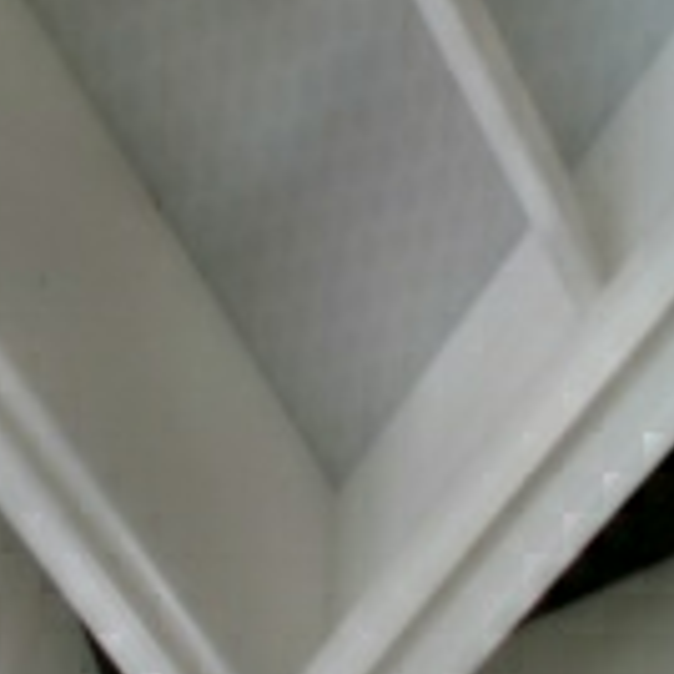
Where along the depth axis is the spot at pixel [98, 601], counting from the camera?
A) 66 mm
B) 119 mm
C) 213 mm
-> B
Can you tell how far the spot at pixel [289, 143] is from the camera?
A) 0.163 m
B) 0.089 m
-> A
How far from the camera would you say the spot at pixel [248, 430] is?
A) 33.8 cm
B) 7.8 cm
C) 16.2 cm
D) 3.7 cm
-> C
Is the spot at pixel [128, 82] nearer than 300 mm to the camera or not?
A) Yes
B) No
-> A
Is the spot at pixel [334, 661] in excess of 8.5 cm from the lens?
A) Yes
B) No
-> A
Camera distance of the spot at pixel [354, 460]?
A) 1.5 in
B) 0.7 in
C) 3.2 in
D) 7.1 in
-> D
